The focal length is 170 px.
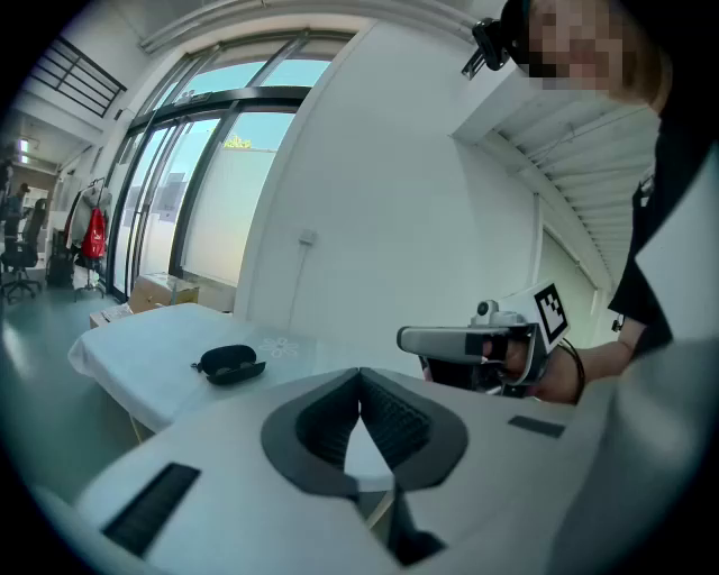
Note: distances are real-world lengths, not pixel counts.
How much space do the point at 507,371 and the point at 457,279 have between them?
111.6 centimetres

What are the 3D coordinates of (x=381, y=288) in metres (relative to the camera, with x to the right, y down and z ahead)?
(0.134, 0.015, 1.050)

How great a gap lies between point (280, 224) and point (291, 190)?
23.2 centimetres

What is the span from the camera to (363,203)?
100.3 centimetres

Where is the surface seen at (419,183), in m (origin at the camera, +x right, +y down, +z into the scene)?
(0.408, -0.701, 1.026)

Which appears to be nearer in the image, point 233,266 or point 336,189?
point 336,189

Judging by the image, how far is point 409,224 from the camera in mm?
1038

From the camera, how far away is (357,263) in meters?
1.028

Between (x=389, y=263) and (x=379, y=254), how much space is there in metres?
0.085

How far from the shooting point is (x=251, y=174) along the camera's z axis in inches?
48.13

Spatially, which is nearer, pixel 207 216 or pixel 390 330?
pixel 390 330

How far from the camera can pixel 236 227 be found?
1258 millimetres

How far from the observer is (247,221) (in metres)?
1.262

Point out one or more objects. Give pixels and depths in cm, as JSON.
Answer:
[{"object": "case", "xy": [227, 362], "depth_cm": 38.8}]

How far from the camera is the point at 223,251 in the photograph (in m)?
1.268

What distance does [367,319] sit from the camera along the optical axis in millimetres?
1056

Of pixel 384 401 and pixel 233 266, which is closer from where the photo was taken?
pixel 384 401

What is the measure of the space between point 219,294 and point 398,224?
1.812 m
